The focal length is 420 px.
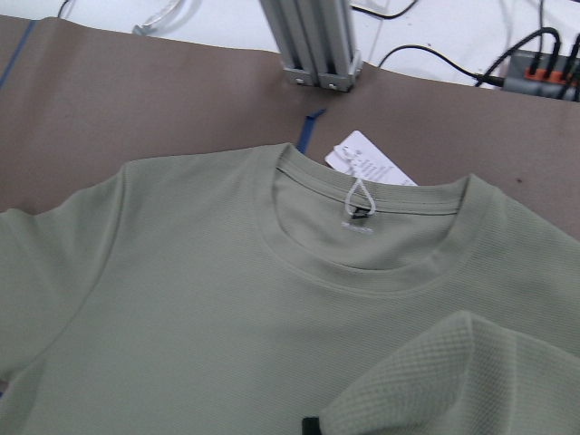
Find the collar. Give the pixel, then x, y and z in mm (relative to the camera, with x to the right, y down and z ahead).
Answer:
[362, 277], at (59, 50, 343)

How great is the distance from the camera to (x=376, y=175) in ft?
1.202

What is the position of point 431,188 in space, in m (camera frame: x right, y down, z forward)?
(0.118, -0.023, 0.352)

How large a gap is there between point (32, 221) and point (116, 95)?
0.524 ft

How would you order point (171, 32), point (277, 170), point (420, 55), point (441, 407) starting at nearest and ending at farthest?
point (441, 407) < point (277, 170) < point (420, 55) < point (171, 32)

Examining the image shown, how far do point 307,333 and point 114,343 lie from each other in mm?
174

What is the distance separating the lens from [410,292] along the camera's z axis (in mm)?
331

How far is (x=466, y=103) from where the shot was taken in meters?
0.366

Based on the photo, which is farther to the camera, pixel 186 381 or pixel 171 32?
pixel 171 32

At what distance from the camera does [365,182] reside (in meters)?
0.367

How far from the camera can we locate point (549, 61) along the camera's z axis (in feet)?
1.374

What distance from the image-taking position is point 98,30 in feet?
1.618

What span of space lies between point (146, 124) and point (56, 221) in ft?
0.441

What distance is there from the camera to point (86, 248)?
409 millimetres

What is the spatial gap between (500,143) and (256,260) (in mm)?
229

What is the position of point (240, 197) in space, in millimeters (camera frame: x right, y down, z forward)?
(-47, -18, 389)

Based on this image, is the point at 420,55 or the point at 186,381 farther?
the point at 420,55

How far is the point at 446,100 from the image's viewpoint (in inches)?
14.63
